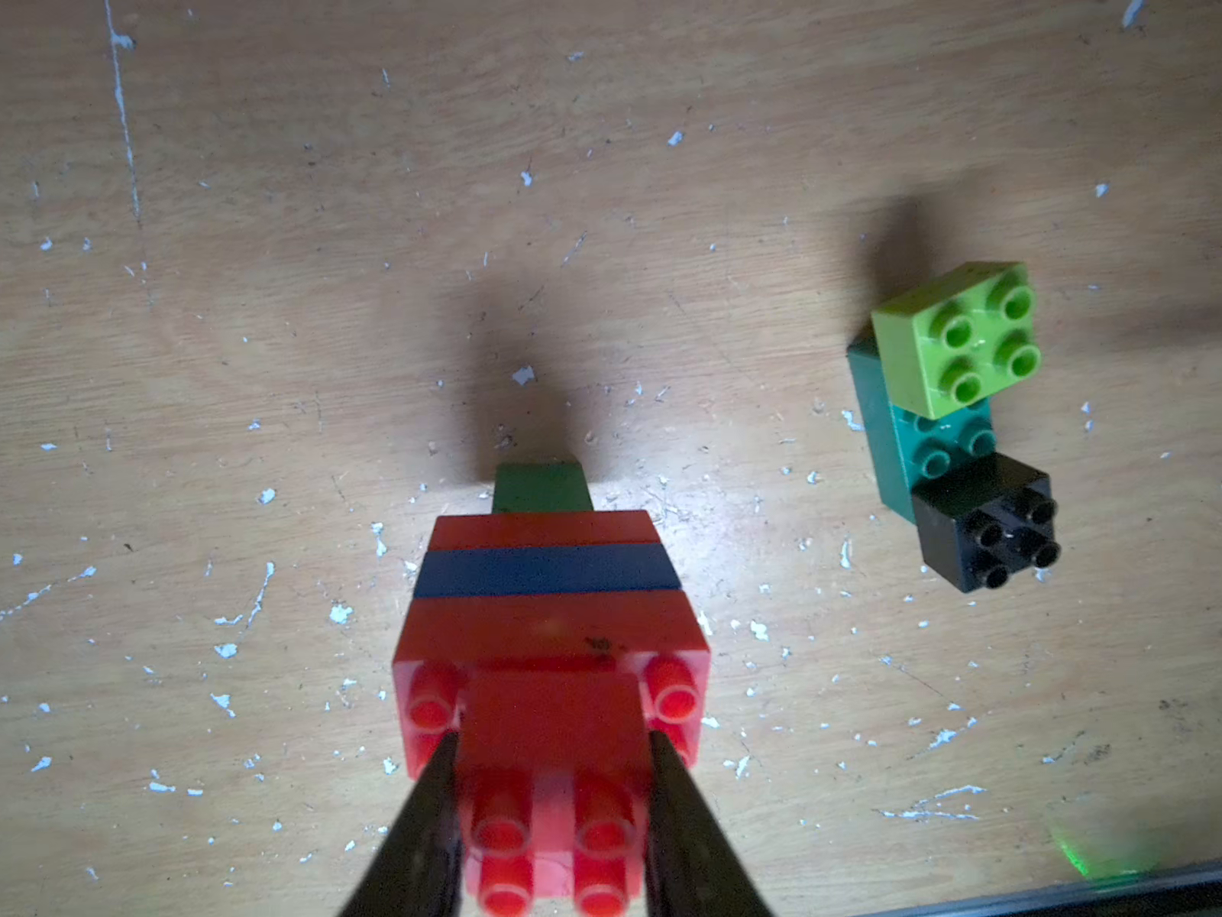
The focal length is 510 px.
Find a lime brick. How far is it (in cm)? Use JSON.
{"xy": [955, 332], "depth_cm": 14.4}
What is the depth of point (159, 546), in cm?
19.3
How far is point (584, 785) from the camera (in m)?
0.081
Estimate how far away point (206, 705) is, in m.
0.220
